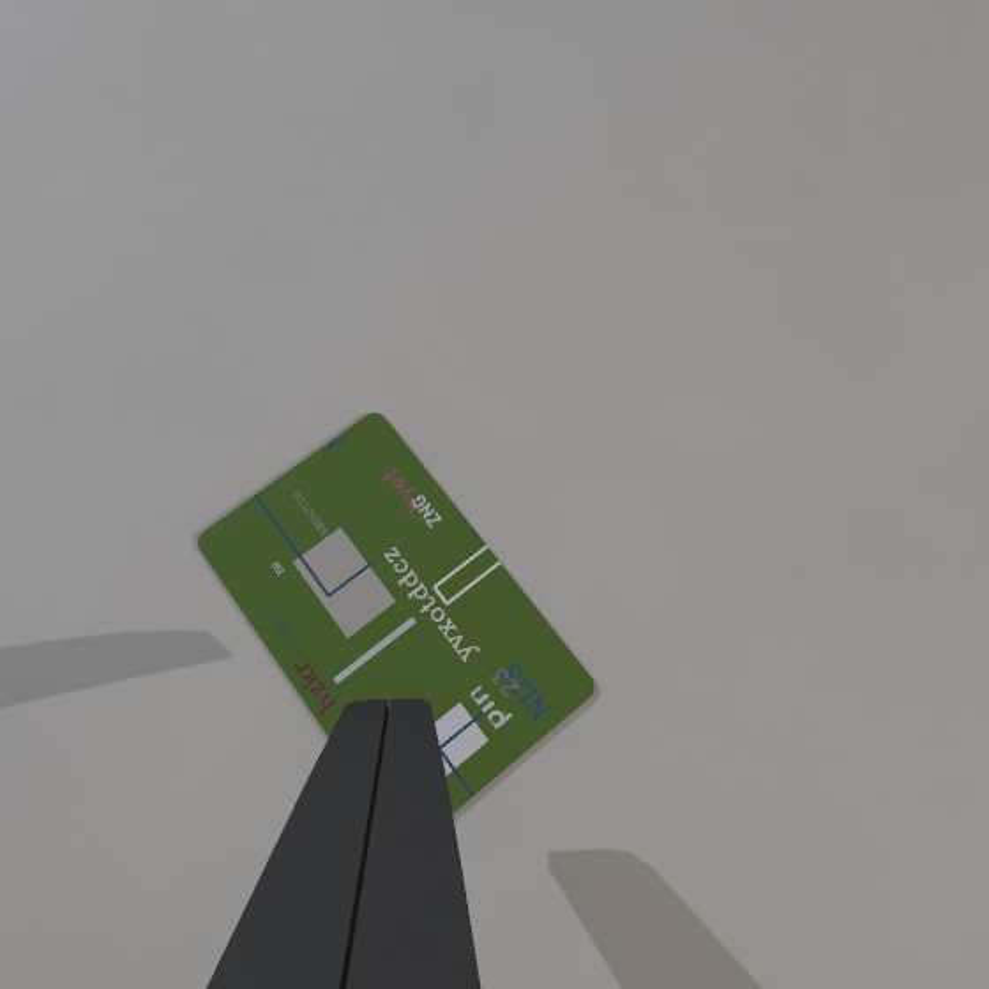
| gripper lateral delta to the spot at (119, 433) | 71 millimetres left |
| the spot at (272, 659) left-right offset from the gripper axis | 30 millimetres left |
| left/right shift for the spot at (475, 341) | 18 millimetres right |
